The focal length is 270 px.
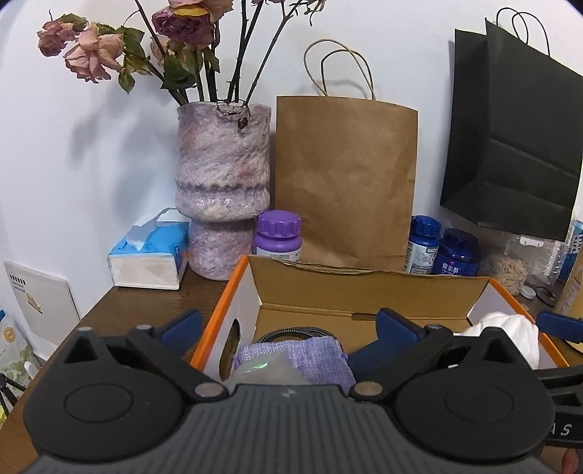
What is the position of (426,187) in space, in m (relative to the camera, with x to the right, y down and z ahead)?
(0.236, -0.096, 0.419)

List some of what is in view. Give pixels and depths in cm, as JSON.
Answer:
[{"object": "tissue box", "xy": [149, 255], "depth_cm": 31.6}, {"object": "shimmering plastic packet", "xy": [262, 368], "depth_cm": 15.0}, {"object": "purple cloth pouch", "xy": [313, 357], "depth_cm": 20.8}, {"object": "brown paper bag", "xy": [346, 175], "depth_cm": 34.7}, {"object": "brown wooden desk", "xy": [146, 306], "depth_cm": 30.1}, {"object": "purple-capped bottle", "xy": [279, 237], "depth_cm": 33.1}]

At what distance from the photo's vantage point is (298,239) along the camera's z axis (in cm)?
34.7

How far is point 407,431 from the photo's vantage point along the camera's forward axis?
0.140 feet

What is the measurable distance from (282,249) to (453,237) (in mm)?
291

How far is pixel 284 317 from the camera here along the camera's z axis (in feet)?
1.016

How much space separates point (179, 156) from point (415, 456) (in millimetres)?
354

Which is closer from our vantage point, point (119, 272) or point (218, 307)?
point (218, 307)

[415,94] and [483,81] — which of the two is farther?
[415,94]

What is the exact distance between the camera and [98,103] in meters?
0.380

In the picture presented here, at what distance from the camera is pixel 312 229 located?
0.386 meters

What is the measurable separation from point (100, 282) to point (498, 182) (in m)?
0.815

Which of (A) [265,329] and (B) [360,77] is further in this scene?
(B) [360,77]

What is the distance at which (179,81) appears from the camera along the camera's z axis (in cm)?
26.8

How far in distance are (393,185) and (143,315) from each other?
1.193 feet

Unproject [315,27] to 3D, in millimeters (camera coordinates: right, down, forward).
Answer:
(40, -336, 325)

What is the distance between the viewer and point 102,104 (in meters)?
0.381

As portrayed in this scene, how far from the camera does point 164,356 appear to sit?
0.237ft
